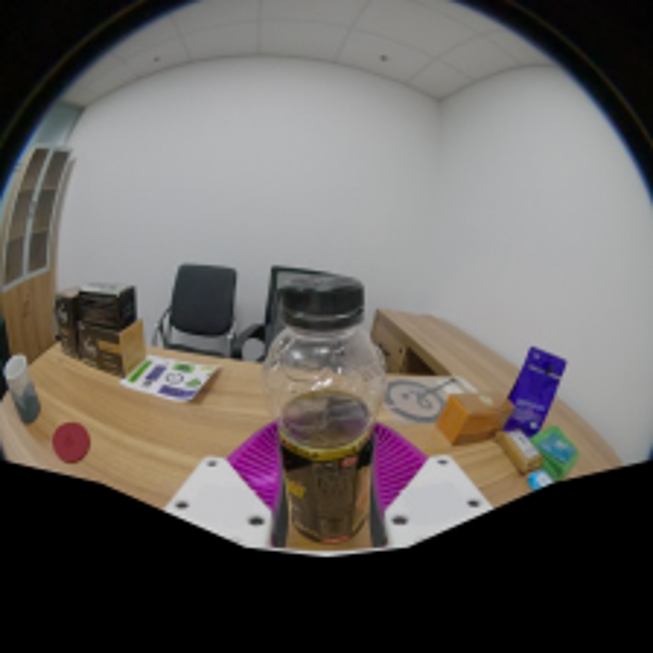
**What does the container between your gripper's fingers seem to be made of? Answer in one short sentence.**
It seems to be made of clear plastic.

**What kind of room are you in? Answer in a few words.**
An office with white walls

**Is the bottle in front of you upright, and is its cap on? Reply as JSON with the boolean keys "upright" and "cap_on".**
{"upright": true, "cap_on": true}

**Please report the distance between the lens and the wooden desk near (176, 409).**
Approximately 0.36 metres.

